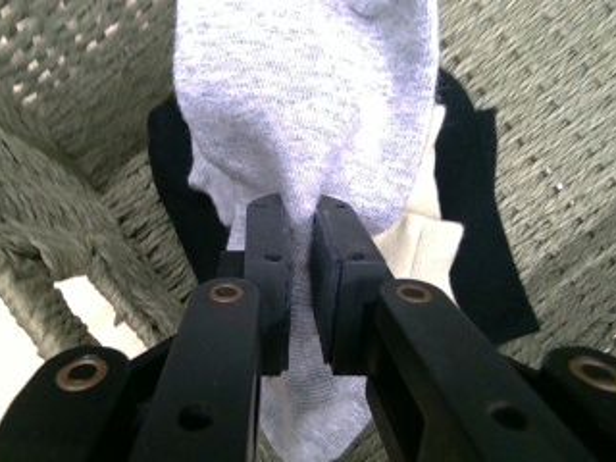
Relative to the camera, the point at x=441, y=179 sits at a depth of 7.7 inches.
From where the picture was taken, the point at x=2, y=214 is about 4.1 inches away.
The point at x=397, y=297 appears at a camera distance of 3.0 inches.
For the point at x=33, y=133 versus the grey sock seen at x=307, y=106, the deeper object is the point at x=33, y=133.
The point at x=305, y=237 lies at roughly 4.4 inches from the camera.
